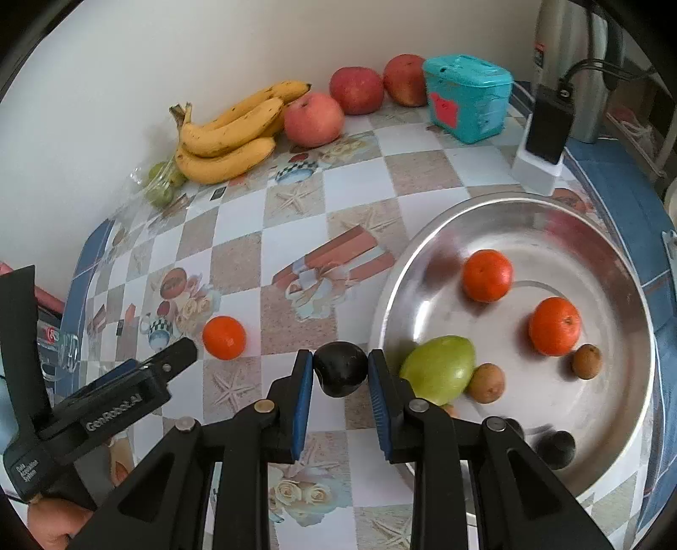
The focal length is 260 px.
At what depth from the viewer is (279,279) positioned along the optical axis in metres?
0.221

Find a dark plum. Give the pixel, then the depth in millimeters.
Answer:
[341, 370], 114 millimeters

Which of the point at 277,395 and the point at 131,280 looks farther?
the point at 131,280

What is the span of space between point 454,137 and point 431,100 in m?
0.051

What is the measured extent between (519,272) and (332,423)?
180mm

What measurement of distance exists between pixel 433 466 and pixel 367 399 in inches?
4.66

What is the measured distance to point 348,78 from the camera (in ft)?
0.811

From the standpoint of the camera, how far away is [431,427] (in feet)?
0.219

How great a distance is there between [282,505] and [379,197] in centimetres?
27.4

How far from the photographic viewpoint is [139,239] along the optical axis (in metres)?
0.333

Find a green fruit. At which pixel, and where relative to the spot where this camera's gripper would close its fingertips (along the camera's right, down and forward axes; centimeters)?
(440, 368), offset (5.6, 0.6, 0.2)

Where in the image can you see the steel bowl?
(571, 402)

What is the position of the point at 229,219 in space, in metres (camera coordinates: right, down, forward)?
(-0.123, -0.082, 0.270)

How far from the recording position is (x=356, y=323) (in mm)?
189

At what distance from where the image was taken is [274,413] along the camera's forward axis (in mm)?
74

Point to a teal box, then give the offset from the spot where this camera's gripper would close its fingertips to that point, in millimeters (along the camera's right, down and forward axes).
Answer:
[466,97], offset (121, -220, 43)

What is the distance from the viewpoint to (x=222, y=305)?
231 millimetres

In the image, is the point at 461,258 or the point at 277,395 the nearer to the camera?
the point at 277,395

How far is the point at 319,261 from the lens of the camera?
0.216m

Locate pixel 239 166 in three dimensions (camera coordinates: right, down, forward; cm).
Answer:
(-12.4, -15.8, 28.6)

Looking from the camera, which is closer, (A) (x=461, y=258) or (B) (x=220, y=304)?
(A) (x=461, y=258)
